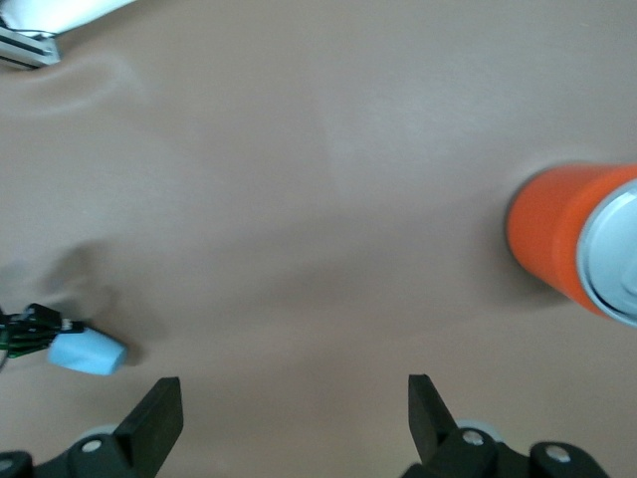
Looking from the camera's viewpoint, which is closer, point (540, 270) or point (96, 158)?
point (540, 270)

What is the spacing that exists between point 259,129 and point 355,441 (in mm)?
592

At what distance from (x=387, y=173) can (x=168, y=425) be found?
0.528 meters

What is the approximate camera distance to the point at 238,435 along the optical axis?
758mm

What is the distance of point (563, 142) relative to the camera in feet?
1.869

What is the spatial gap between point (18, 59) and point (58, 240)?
1.026ft

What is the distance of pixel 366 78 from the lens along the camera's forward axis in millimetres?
592

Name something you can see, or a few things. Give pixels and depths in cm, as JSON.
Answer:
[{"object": "cup", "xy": [88, 352], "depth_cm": 67.8}]

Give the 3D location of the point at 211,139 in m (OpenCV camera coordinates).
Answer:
(-0.184, -0.169, 0.646)

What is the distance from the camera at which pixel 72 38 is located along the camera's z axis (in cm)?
64.5

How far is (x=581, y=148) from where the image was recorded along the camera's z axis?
56.8cm

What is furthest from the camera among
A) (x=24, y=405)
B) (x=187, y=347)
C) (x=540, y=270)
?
(x=24, y=405)

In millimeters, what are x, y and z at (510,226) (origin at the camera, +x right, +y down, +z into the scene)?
(292, -22, 593)

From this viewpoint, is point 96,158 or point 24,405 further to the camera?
point 24,405

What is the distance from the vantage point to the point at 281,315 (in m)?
0.693

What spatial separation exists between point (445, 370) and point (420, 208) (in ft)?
0.945

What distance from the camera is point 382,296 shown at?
65.8 centimetres

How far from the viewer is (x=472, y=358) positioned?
2.154 feet
